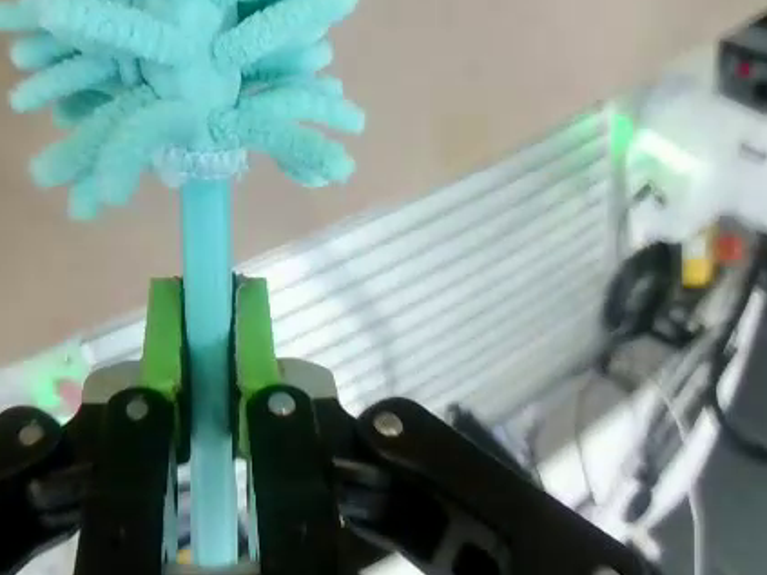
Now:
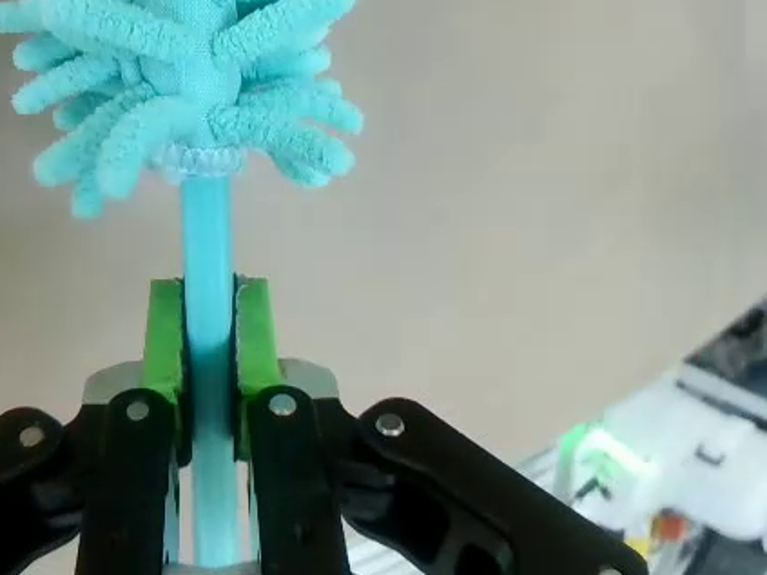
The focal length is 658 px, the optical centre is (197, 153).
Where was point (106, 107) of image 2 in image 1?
moved
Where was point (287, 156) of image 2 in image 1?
moved
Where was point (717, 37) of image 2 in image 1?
out of view
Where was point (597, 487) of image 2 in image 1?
[651, 194]
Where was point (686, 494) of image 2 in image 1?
[737, 195]
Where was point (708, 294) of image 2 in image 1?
out of view
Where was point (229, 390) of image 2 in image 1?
moved
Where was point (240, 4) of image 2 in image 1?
moved
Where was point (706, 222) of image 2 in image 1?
out of view
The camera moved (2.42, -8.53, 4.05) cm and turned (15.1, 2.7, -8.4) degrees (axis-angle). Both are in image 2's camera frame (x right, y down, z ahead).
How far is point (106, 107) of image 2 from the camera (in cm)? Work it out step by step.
In image 1: it moved, so can't triangulate
Depth ≈ 11.3 cm
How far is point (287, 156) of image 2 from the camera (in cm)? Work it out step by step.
In image 1: it moved, so can't triangulate
Depth ≈ 11.7 cm
